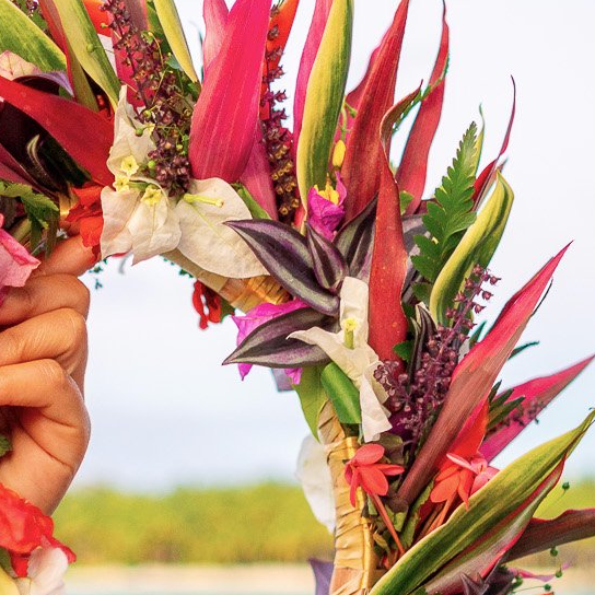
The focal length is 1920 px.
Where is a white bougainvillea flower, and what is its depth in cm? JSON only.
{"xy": [167, 214], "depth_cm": 65.7}
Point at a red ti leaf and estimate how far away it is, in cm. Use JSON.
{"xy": [240, 86], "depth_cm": 66.2}
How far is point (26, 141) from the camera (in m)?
0.65
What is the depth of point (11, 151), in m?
0.65
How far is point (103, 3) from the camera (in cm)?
64.9
